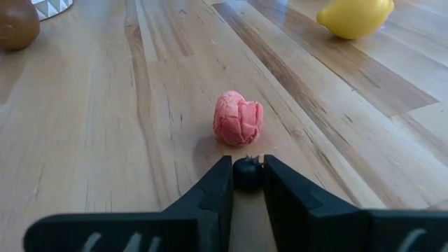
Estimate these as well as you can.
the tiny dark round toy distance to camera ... 0.10 m
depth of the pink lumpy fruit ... 0.11 m
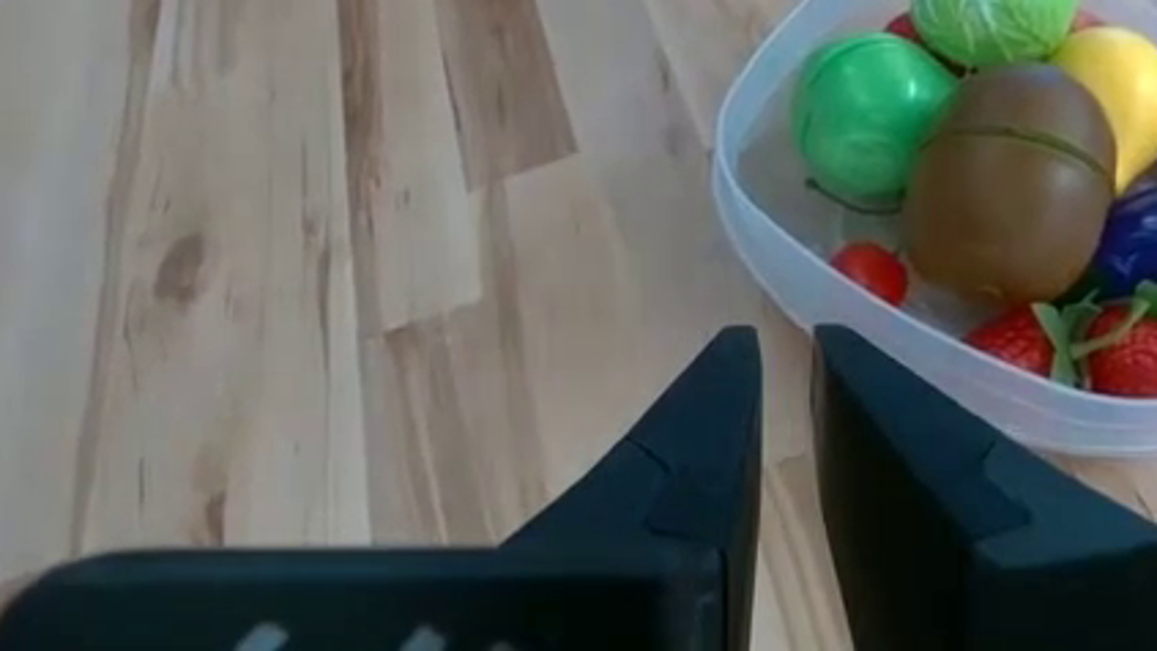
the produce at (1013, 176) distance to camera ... 0.22 m
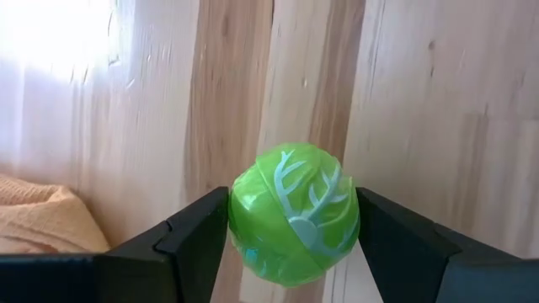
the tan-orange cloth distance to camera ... 0.16 m
